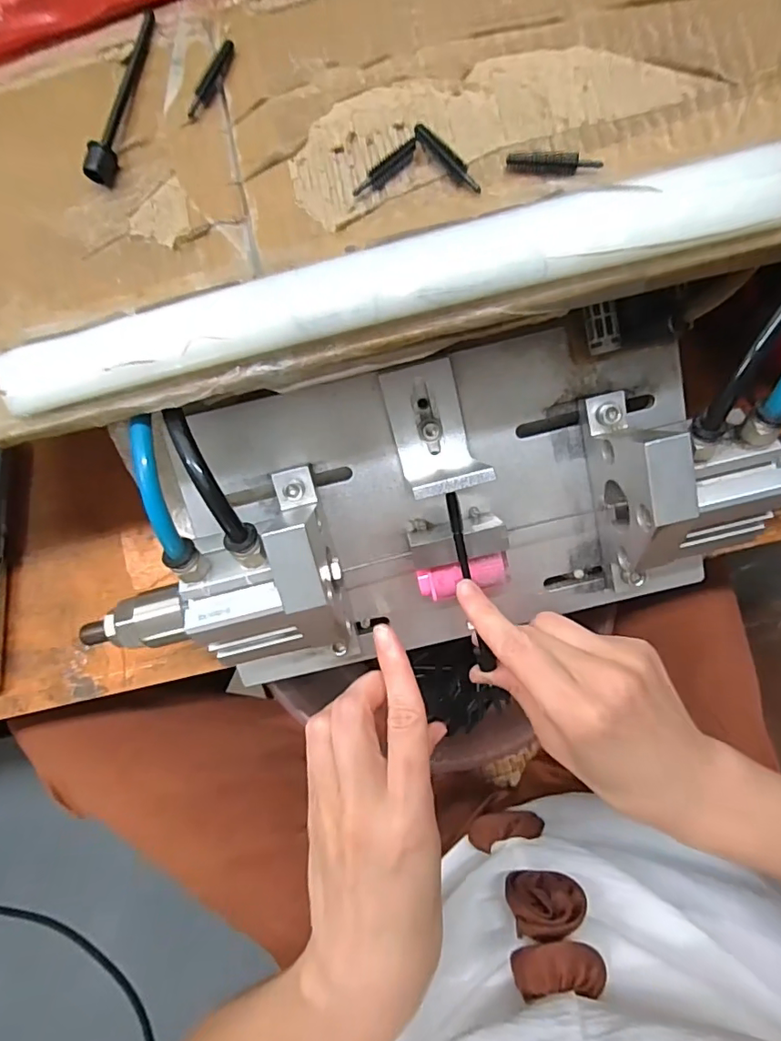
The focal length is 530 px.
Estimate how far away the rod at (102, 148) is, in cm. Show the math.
Opposite edges: (147, 10), (102, 186)
Actual size across the line of sight ~ 7.3 cm
Size in pixels = sqrt((147 - 102)**2 + (186 - 10)**2) = 182 px
Depth = focal length * actual size / size in pixels = 530 * 7.3 / 182 = 21.3 cm
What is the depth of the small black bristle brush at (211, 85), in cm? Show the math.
Opposite edges: (233, 42), (190, 122)
Actual size across the line of sight ~ 3.6 cm
Size in pixels = sqrt((233 - 190)**2 + (122 - 42)**2) = 91 px
Depth = focal length * actual size / size in pixels = 530 * 3.6 / 91 = 21.0 cm
